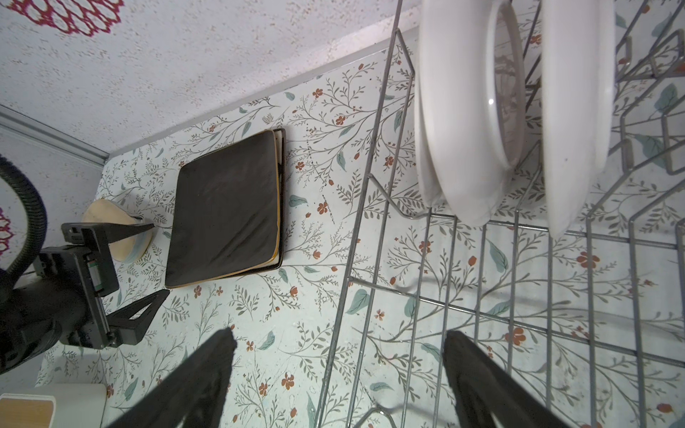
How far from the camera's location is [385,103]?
1.143ft

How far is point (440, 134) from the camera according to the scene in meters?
0.137

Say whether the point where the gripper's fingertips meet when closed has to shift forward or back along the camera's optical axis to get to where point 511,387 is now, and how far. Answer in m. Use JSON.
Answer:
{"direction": "back", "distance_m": 0.030}

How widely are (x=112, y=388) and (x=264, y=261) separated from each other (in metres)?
0.344

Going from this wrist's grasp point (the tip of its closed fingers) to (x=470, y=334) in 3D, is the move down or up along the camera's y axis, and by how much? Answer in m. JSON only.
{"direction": "down", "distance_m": 0.064}

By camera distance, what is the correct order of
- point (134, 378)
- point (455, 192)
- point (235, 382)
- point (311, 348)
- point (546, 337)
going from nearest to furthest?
1. point (455, 192)
2. point (546, 337)
3. point (311, 348)
4. point (235, 382)
5. point (134, 378)

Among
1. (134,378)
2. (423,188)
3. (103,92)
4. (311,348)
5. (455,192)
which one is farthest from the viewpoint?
(103,92)

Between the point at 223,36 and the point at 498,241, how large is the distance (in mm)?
499

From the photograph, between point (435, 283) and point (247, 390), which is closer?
point (435, 283)

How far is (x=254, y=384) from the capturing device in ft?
0.967

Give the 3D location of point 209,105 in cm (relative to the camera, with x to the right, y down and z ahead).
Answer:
(-28.7, -21.3, 52.6)

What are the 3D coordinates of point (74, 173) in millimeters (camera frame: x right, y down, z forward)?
(-688, -84, 617)

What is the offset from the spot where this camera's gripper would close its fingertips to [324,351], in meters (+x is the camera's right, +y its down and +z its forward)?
(-0.018, 0.105, 0.182)

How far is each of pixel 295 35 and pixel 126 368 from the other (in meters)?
0.581

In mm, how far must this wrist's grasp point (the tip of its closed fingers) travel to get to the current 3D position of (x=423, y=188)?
123

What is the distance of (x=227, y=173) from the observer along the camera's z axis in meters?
0.394

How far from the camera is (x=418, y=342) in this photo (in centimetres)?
24.5

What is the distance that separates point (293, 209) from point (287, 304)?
0.123 meters

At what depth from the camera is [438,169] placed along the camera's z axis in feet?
0.476

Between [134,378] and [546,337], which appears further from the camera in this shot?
[134,378]

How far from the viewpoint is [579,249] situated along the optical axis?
0.718 feet

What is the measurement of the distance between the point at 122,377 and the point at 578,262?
2.035 ft

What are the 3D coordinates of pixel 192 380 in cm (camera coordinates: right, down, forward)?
(-4.3, 4.7, 7.0)

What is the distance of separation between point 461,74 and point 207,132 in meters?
0.495

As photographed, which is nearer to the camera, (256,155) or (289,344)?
(289,344)

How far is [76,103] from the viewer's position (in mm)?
506

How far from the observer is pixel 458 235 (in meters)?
0.261
